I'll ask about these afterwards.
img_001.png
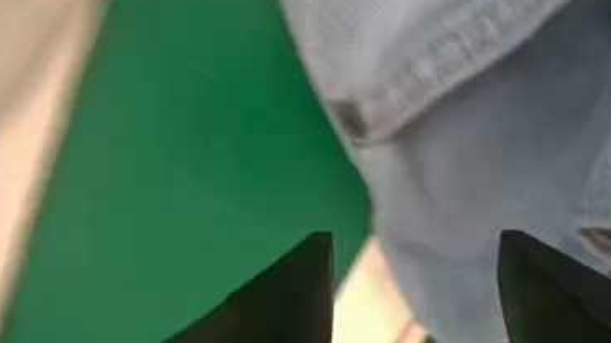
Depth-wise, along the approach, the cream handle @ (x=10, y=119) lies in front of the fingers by 48 millimetres.
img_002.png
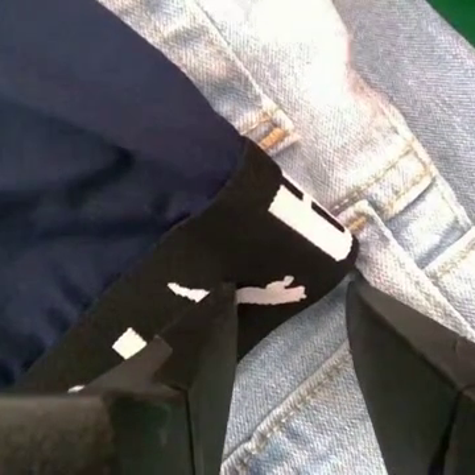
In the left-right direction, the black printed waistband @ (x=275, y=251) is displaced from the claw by 3 millimetres to the left.
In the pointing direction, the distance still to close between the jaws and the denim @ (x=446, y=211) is 17 millimetres.
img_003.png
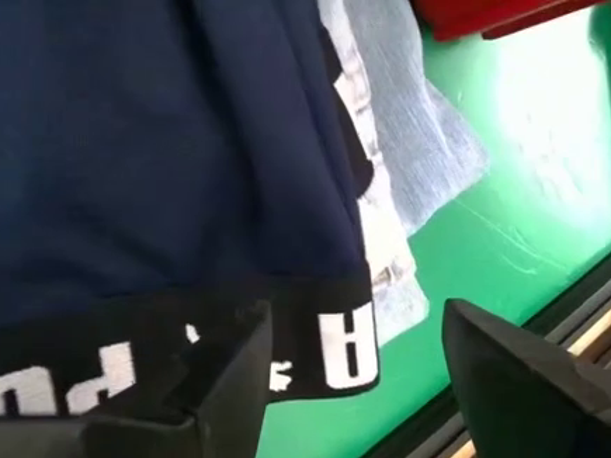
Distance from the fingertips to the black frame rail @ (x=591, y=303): 235 millimetres.
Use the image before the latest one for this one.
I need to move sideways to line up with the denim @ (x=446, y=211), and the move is 44 millimetres to the right.
